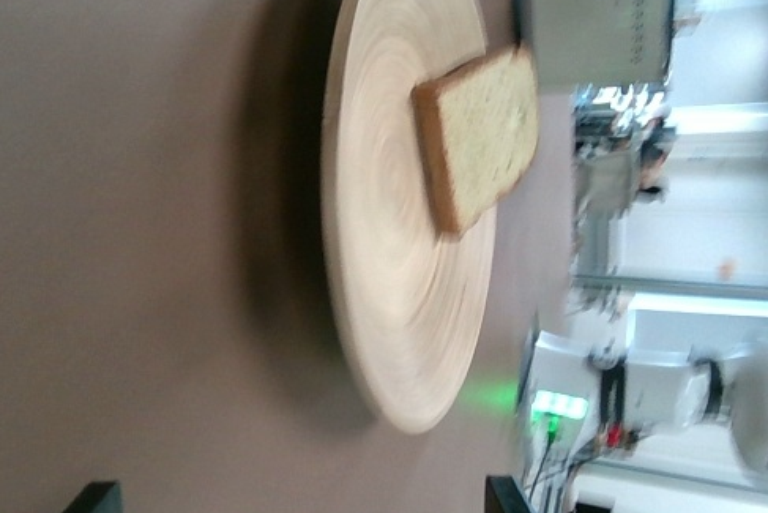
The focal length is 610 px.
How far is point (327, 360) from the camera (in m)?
0.331
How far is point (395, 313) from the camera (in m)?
0.371
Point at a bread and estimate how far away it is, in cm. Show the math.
Pixel: (475, 114)
Opposite edges: (469, 61), (494, 204)
Apparent size = √((494 − 469)² + (204 − 61)²) = 145 px
Real size ≈ 11.0 cm
Distance = focal length × real size / apparent size = 610 × 11.0 / 145 = 46.3 cm
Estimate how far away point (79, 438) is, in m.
0.182
